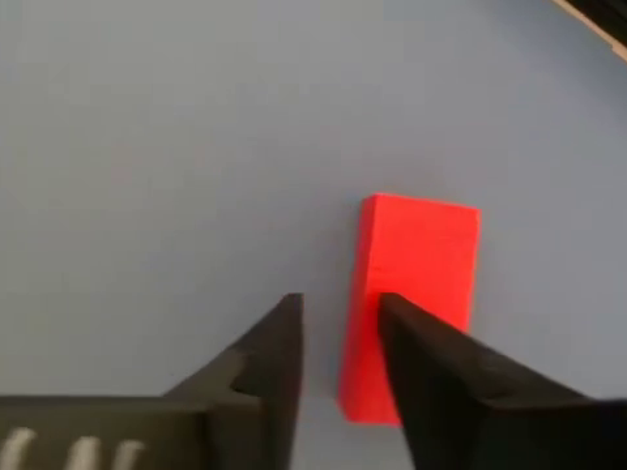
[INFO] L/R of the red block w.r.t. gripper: Right.
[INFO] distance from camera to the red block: 10.2 centimetres.
